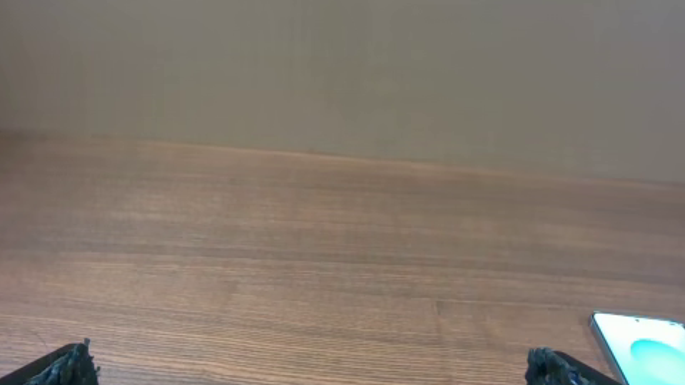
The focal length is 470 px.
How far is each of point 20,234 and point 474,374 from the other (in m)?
0.417

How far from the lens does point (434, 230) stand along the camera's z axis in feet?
1.586

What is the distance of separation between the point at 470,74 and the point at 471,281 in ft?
0.931

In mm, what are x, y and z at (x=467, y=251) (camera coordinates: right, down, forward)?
(120, 58, 453)

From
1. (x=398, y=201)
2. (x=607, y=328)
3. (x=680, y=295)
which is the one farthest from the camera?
(x=398, y=201)

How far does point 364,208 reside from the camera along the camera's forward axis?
0.512 m

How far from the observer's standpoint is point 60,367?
7.9cm

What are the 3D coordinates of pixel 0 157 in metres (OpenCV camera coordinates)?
(-0.429, -0.044, 0.558)

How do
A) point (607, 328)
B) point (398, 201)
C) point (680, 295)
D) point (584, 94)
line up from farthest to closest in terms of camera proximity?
point (584, 94)
point (398, 201)
point (680, 295)
point (607, 328)

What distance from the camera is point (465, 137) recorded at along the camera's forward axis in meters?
0.622

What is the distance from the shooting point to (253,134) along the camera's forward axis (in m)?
0.626

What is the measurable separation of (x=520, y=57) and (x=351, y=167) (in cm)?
24.2

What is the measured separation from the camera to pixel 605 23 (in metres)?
0.551

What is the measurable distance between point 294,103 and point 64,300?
36.0 centimetres

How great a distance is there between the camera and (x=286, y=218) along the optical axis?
48.0 cm

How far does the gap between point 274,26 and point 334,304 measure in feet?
1.161

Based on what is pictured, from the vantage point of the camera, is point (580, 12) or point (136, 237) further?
point (580, 12)

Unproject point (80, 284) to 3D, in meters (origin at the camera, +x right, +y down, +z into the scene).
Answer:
(-0.214, 0.075, 0.364)

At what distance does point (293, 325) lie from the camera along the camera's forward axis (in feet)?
1.130

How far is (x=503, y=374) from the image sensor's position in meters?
0.321

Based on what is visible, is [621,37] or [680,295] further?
[621,37]

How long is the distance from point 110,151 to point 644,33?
0.668 meters

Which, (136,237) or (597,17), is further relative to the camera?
(597,17)
